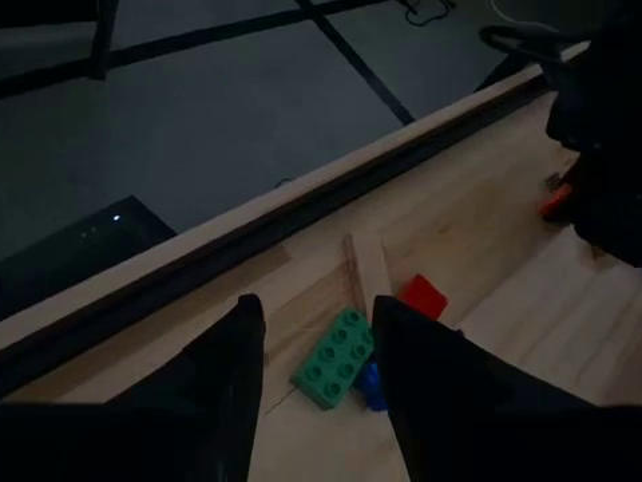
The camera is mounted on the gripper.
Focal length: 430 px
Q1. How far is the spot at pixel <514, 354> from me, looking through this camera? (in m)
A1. 0.363 m

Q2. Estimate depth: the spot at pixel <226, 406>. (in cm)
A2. 6.2 cm

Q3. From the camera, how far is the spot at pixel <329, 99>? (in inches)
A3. 65.3 in

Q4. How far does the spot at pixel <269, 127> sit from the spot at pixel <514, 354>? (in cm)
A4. 127.0 cm

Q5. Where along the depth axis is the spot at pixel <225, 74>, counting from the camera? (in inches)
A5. 60.7 in

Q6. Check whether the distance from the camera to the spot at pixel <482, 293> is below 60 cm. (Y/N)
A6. Y

